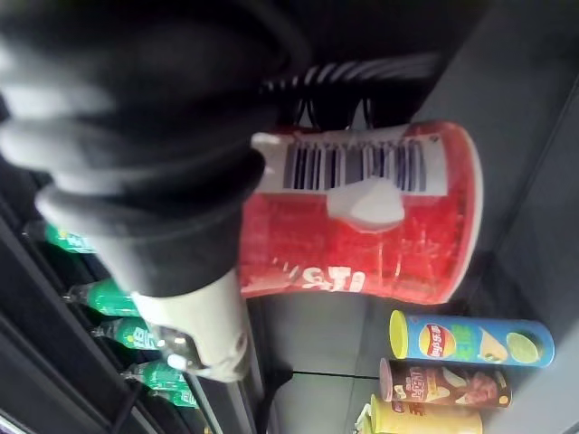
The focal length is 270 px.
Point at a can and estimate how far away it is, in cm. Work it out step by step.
Pixel: (519, 343)
Opposite edges: (470, 361), (473, 318)
Size in pixels = sqrt((473 - 470)**2 + (361 - 318)**2) = 43 px
Physical size ~ 5.3 cm
Depth = focal length * physical size / size in pixels = 270 * 5.3 / 43 = 33.3 cm
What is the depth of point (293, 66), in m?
0.062
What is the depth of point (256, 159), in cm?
6.5
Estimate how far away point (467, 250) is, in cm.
8.1
